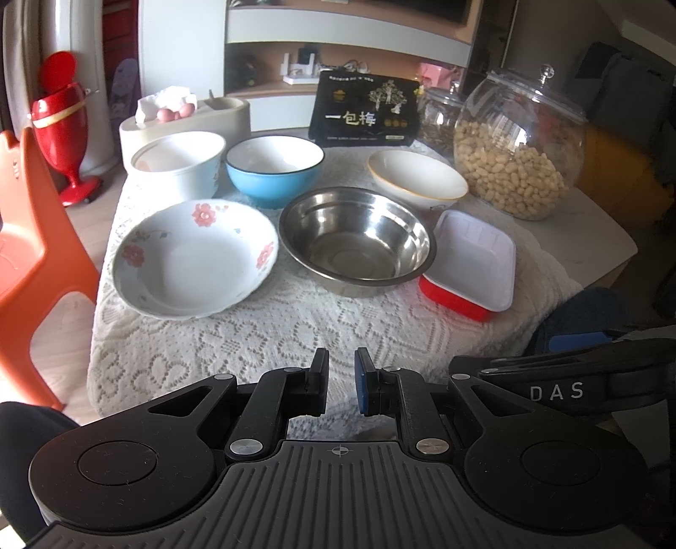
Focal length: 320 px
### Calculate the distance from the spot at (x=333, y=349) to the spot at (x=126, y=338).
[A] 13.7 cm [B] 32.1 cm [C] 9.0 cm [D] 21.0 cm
D

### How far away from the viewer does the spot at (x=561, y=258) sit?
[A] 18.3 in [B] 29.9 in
A

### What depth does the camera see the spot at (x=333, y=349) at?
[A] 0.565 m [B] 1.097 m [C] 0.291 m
C

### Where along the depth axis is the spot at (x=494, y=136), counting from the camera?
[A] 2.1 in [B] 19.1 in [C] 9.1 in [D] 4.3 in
B

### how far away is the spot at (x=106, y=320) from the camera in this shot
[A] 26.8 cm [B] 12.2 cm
A

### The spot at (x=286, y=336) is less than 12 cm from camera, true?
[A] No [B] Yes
A

